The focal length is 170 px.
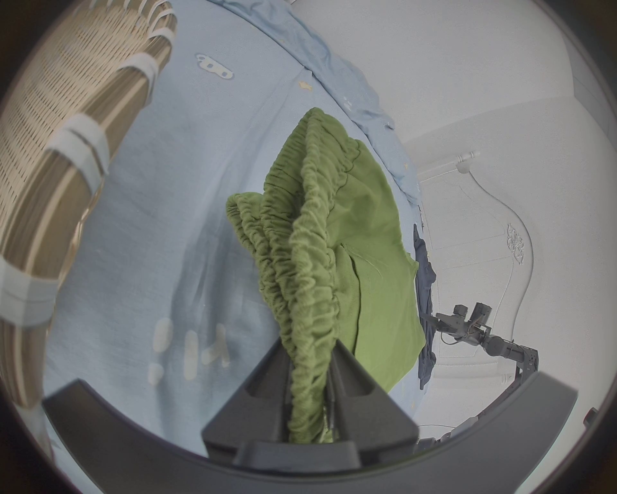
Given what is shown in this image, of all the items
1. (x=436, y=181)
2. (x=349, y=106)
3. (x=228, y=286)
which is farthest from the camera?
(x=436, y=181)

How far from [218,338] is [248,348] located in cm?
2.1

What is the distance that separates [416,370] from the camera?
40.4cm

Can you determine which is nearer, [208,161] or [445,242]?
[208,161]

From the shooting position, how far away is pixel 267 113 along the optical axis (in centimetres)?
14.7

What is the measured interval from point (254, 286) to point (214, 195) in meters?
0.065

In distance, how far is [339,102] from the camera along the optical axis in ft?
1.105

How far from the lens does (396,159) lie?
53.4cm

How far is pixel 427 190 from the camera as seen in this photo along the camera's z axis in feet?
3.319

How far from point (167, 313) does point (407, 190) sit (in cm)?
82.2

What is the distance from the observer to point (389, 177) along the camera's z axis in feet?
1.799

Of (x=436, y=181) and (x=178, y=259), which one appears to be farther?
(x=436, y=181)

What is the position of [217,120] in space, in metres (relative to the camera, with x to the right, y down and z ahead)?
(-0.073, -0.103, 0.104)

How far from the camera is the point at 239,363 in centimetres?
8.5

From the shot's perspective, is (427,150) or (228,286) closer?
(228,286)

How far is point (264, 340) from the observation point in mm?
102

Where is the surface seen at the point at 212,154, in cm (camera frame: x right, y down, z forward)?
(-6.8, -6.5, 9.8)

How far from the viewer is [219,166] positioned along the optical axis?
101mm

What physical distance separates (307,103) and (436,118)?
1.723m

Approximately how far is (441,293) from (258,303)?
106.0 centimetres

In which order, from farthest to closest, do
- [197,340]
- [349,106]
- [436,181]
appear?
1. [436,181]
2. [349,106]
3. [197,340]

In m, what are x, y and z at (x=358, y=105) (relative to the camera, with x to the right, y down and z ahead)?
(0.137, -0.388, 0.361)

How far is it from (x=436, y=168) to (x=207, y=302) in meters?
1.504
